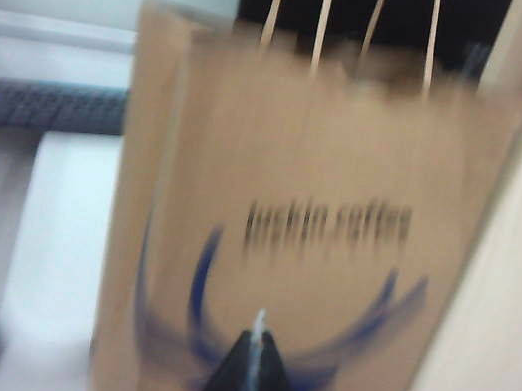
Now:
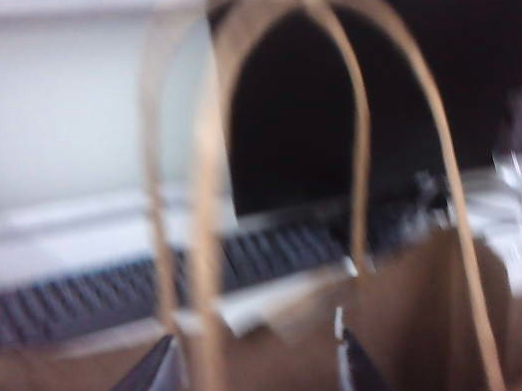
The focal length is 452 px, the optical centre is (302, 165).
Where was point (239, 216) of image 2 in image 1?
hidden
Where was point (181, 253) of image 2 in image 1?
hidden
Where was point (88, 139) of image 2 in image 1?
out of view
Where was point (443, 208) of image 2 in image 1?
hidden
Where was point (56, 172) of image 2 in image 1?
out of view
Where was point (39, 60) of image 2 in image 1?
out of view
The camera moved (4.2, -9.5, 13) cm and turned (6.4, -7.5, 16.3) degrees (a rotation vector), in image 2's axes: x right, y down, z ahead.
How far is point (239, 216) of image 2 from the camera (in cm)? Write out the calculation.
In image 1: hidden, so can't triangulate
Depth ≈ 60.8 cm
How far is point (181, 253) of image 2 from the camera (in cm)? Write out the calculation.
In image 1: hidden, so can't triangulate
Depth ≈ 64.2 cm
